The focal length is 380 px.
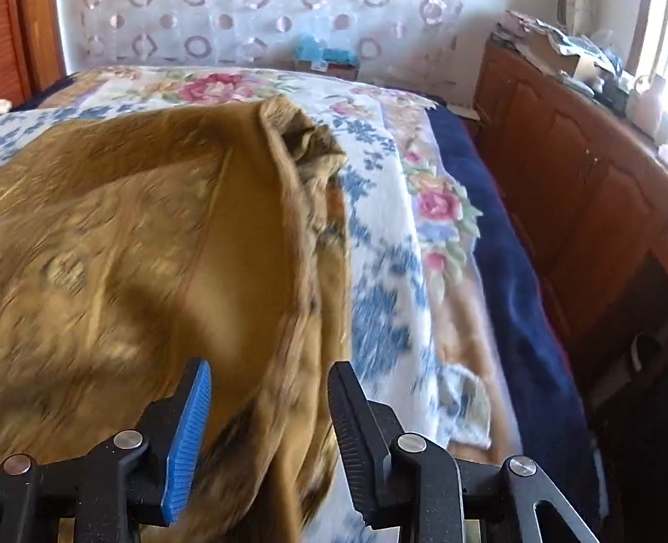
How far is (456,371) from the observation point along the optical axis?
17.55 inches

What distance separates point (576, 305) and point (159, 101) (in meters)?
1.461

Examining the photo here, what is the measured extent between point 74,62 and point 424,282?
8.165ft

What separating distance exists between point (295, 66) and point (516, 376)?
174.1cm

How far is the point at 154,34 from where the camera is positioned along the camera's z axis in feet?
5.315

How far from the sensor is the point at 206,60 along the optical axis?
175.8 cm

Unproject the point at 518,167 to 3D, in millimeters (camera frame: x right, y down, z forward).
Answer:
(826, -446, 1497)

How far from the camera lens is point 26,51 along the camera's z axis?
0.845 m

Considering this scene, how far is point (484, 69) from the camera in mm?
1741

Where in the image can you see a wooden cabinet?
(617, 195)

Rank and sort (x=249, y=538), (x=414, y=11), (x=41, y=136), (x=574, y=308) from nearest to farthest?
(x=249, y=538) < (x=41, y=136) < (x=574, y=308) < (x=414, y=11)

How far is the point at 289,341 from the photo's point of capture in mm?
140

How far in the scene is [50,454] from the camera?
0.326ft

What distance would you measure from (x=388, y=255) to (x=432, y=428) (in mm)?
109

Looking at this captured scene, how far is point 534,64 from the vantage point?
1282 mm

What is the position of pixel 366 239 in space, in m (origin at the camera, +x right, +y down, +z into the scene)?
(0.021, -0.020, 0.241)

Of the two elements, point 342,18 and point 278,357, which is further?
point 342,18

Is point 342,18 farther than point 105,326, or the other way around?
point 342,18
